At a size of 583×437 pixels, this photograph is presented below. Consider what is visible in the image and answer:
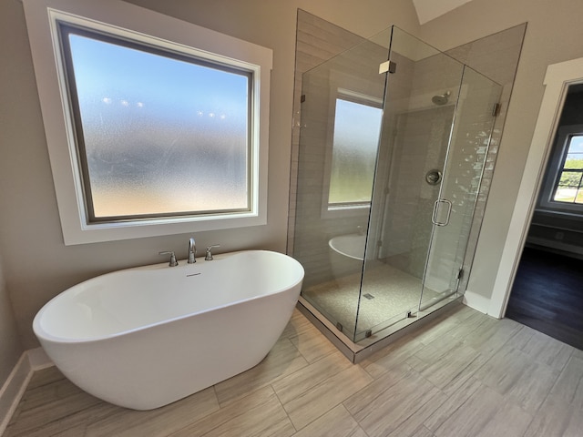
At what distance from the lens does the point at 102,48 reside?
4.67 feet

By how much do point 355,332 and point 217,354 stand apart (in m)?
1.00

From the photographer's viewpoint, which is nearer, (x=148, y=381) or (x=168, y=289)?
(x=148, y=381)

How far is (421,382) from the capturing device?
148cm

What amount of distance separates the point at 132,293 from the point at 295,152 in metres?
1.68

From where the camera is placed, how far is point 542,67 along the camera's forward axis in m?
1.82

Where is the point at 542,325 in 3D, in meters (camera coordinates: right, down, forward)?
(2.29, 0.98, 2.08)

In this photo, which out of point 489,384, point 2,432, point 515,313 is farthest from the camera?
point 515,313

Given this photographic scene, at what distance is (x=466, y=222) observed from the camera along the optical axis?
2.37 metres

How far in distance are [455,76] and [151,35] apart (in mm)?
2589

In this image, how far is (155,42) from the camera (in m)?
1.48

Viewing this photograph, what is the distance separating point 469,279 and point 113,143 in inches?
132

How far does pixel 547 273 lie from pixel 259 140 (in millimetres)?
4293

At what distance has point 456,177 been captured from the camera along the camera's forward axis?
7.80 ft

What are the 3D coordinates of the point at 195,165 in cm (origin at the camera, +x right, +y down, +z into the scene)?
(-77, -43, 182)

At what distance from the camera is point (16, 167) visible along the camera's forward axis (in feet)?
4.07

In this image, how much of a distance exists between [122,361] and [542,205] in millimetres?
6063

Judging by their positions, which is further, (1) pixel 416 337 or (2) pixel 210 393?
(1) pixel 416 337

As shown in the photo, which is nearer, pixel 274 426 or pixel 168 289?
pixel 274 426

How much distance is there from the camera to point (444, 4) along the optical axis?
7.73ft

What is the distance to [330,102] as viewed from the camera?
2.13m

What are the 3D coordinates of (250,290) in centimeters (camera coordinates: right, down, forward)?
(-34, 62, 194)

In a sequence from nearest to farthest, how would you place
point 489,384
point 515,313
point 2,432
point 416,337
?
point 2,432
point 489,384
point 416,337
point 515,313
